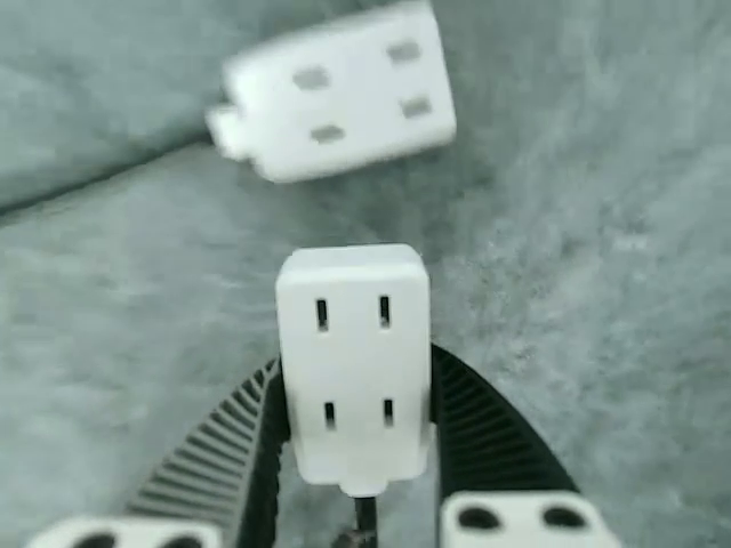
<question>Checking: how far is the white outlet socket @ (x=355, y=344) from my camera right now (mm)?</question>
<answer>104 millimeters</answer>
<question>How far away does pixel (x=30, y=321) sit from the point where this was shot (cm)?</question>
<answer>15.9 centimeters</answer>
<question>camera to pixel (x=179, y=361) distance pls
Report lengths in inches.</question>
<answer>6.4 inches</answer>
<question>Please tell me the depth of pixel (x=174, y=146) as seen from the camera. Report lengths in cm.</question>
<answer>14.4 centimeters</answer>
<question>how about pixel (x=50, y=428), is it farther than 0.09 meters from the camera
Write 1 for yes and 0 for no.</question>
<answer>1</answer>
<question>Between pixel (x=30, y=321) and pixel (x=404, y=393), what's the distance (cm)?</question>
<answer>12.1 centimeters</answer>
